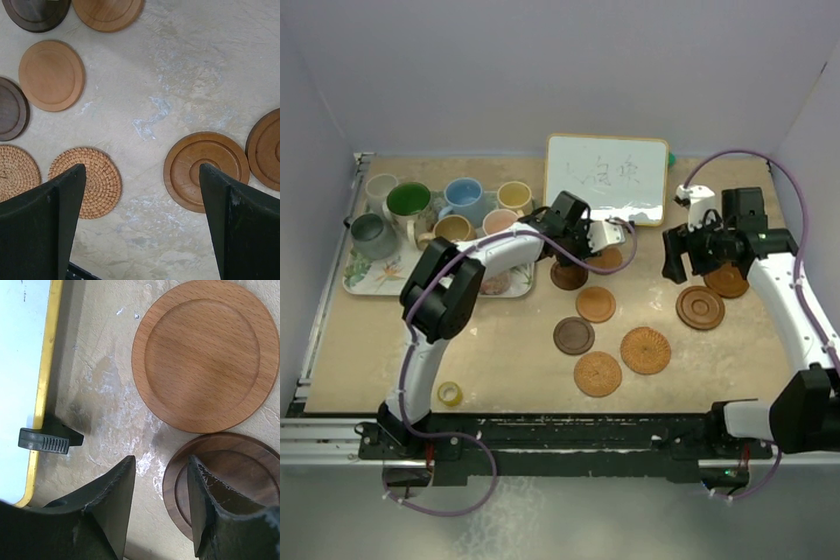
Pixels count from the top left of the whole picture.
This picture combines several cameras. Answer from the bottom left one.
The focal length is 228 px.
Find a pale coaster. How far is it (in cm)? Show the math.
Location: (206, 355)
Opposite edges: (132, 356), (279, 356)
Span in the image = 279 - 132 = 147 px
Actual span ~ 8.9 cm
Depth = focal length * actual span / span in the image = 228 * 8.9 / 147 = 13.8 cm
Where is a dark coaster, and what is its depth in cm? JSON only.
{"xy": [235, 478], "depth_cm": 14.6}
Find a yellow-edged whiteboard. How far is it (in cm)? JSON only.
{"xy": [13, 367], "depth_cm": 14.1}
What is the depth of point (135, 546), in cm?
19.2
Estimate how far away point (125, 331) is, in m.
0.152
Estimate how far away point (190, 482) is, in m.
0.115
